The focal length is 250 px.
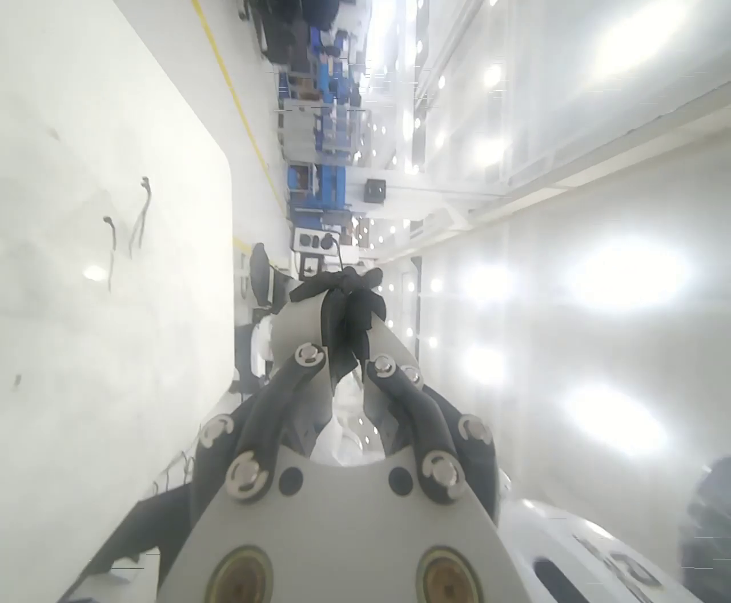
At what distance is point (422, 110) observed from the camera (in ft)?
19.026

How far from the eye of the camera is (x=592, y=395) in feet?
7.623

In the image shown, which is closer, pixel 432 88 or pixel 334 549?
pixel 334 549

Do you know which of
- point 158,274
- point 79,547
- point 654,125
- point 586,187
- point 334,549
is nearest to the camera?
point 334,549

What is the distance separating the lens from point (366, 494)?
0.062 meters

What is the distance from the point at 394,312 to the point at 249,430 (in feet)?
22.978

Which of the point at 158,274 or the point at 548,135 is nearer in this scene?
the point at 158,274

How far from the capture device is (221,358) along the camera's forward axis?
0.617 metres

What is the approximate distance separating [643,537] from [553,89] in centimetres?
450.8

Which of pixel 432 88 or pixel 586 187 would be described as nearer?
pixel 586 187

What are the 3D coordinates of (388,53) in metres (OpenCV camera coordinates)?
(0.796, -5.259, 5.461)

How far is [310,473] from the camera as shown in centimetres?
6.6

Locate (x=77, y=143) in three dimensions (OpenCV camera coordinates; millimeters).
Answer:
(-267, -152, 249)

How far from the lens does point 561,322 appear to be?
2711 mm

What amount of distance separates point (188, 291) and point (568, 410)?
135.45 inches

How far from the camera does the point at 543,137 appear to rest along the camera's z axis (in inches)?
125.28

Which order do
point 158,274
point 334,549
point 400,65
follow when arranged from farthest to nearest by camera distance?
point 400,65
point 158,274
point 334,549

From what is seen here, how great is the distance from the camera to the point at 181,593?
4.8 cm

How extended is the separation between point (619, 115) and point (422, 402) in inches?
137.22

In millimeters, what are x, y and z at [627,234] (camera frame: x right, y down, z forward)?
(2357, -555, 2172)

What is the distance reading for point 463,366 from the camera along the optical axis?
4774mm

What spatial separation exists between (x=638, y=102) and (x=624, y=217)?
877mm

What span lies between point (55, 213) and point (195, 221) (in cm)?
26.8
